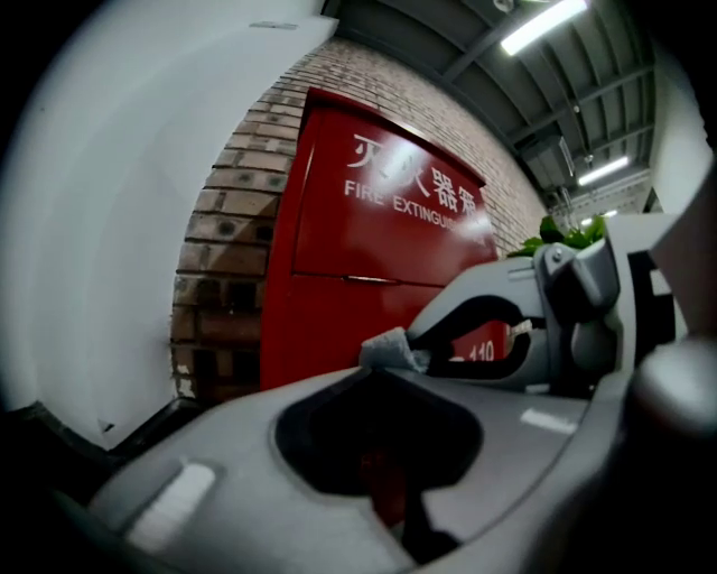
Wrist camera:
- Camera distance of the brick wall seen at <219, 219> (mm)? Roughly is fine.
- 254 mm
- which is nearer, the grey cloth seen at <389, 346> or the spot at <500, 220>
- the grey cloth seen at <389, 346>
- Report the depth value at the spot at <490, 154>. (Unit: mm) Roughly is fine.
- 1041 mm
